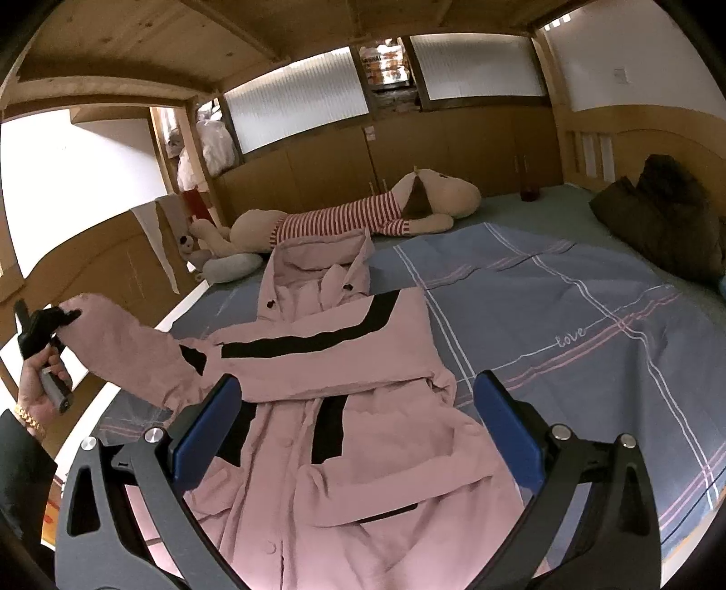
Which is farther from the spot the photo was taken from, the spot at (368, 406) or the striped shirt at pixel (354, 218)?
striped shirt at pixel (354, 218)
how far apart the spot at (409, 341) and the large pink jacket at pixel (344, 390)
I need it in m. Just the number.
0.120
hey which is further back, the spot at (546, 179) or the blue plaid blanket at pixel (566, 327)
spot at (546, 179)
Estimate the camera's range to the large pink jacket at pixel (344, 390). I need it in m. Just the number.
0.372
